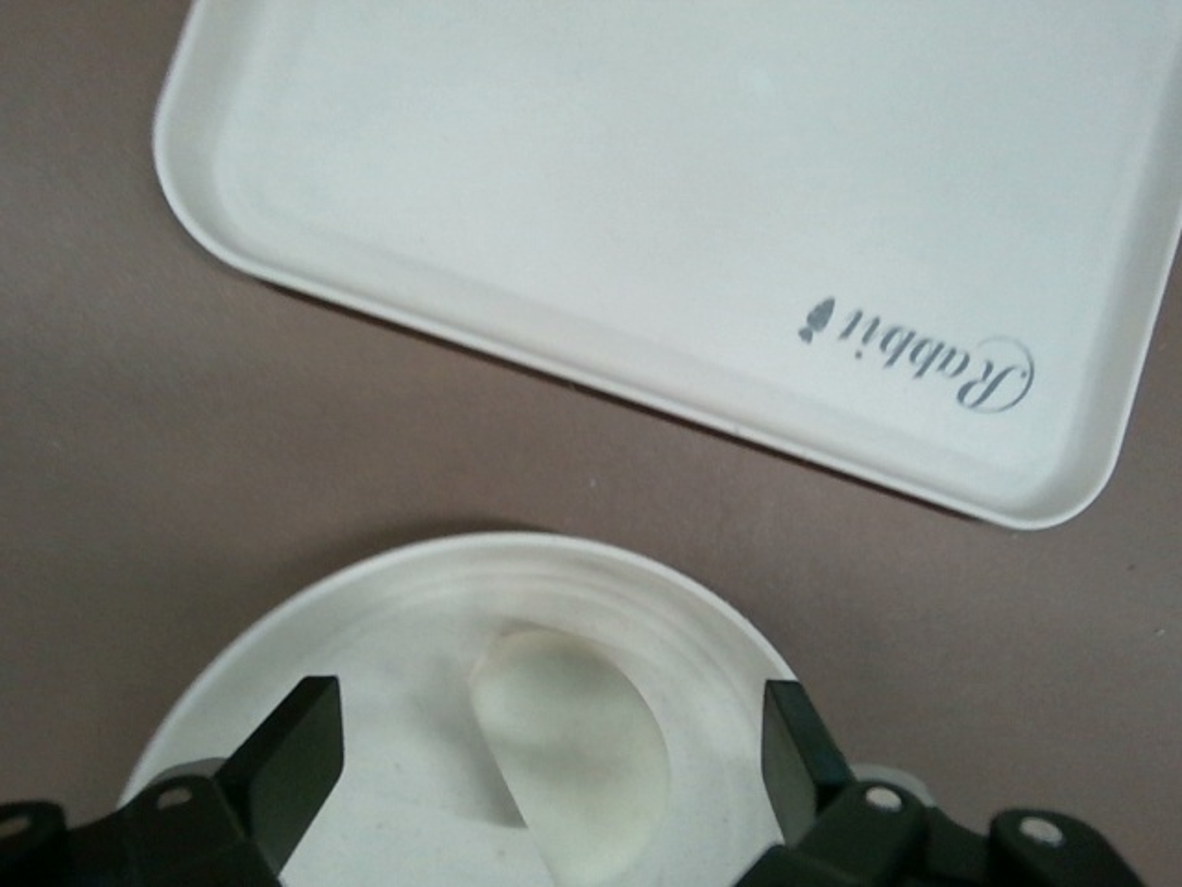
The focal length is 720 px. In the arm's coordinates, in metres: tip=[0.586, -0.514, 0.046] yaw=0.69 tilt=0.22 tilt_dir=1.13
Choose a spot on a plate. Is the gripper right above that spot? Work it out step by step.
Plate: pixel (420, 812)
Going straight down, the gripper lands at: (532, 671)
Offset right in the picture ≈ -0.032 m
Offset up in the picture ≈ -0.039 m
Picture right, in the arm's axes = (cos(yaw), sin(yaw)) = (cos(0.69), sin(0.69)) = (0.771, 0.637)
Picture up, in the arm's axes = (-sin(yaw), cos(yaw)) = (-0.637, 0.771)
Move = offset right × picture right + offset up × picture up = -0.032 × (0.771, 0.637) + (-0.039) × (-0.637, 0.771) = (0.000, -0.050) m
Target = tip + move = (0.586, -0.514) + (0.000, -0.050) = (0.586, -0.564) m
Distance to move = √(0.000² + (-0.050)²) = 0.050 m
Lined up (within 0.02 m)? 0.050 ≥ 0.02, so no
